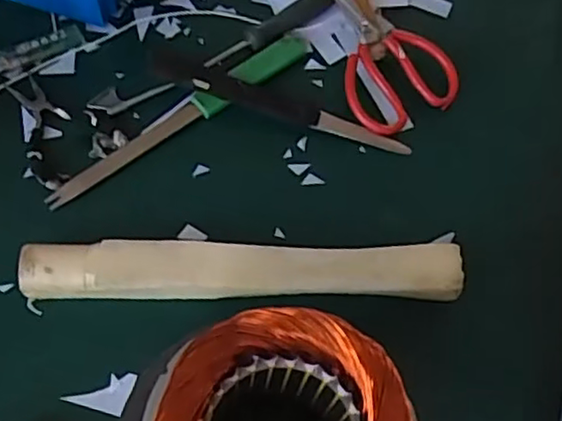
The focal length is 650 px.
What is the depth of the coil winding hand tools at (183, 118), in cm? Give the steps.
Edges: (47, 206), (303, 39)
Actual size ≈ 26.6 cm
Size in pixels = sqrt((303 - 47)^2 + (206 - 39)^2) = 306 px
Distance from the camera = focal length * actual size / size in pixels = 650 * 26.6 / 306 = 56.5 cm
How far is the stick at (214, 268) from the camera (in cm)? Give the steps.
Edges: (18, 268), (462, 270)
Actual size ≈ 34.2 cm
Size in pixels = sqrt((462 - 18)^2 + (270 - 268)^2) = 444 px
Distance from the camera = focal length * actual size / size in pixels = 650 * 34.2 / 444 = 50.1 cm
